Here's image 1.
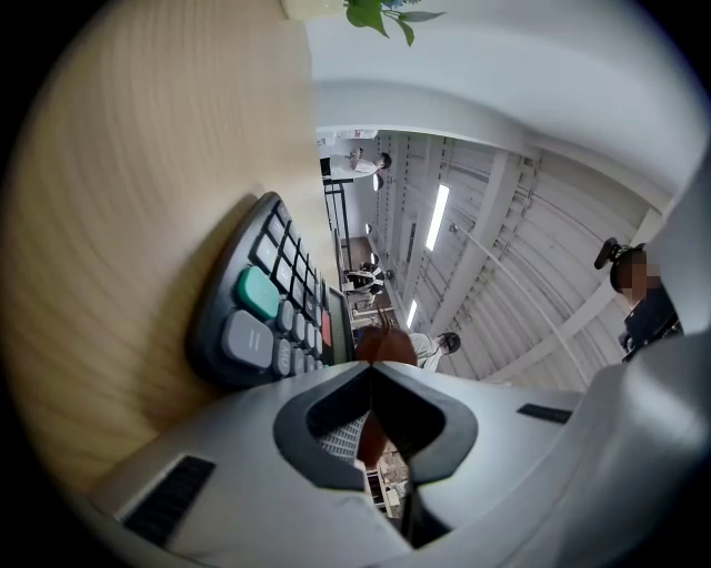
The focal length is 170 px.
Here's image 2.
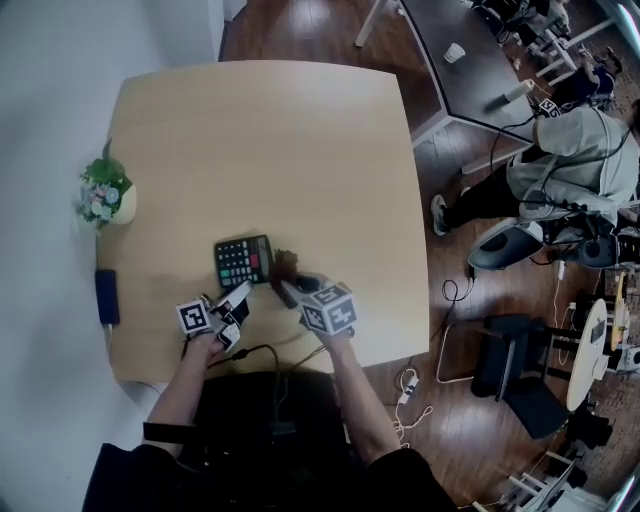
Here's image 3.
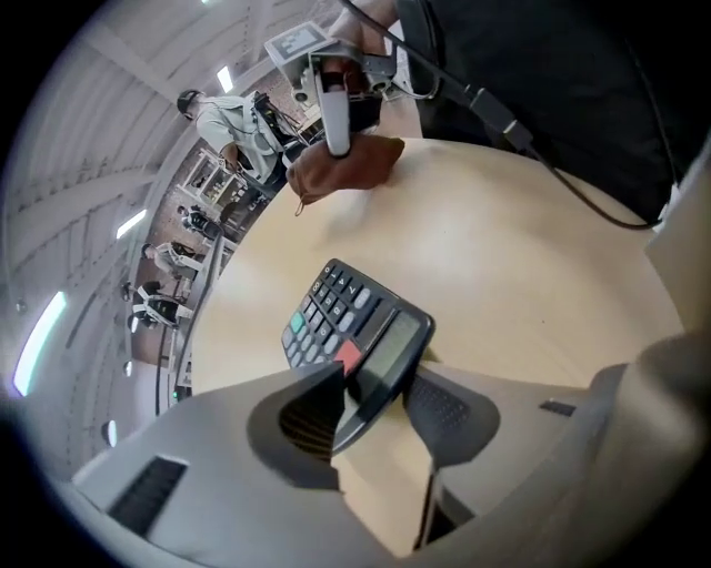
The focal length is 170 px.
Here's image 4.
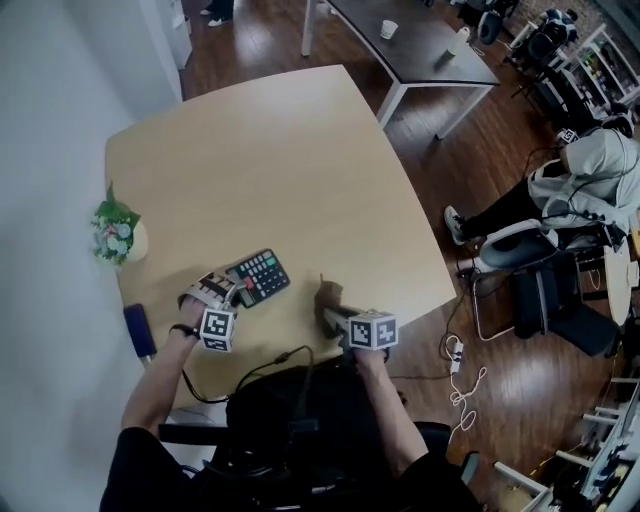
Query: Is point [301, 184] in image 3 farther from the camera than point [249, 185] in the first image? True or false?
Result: True.
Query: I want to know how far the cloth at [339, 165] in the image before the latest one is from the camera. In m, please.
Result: 0.18 m.
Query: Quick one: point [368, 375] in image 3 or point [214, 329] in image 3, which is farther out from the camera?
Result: Point [214, 329] in image 3.
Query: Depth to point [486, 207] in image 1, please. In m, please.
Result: 1.84 m.
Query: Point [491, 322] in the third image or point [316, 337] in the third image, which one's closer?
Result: Point [491, 322] in the third image.
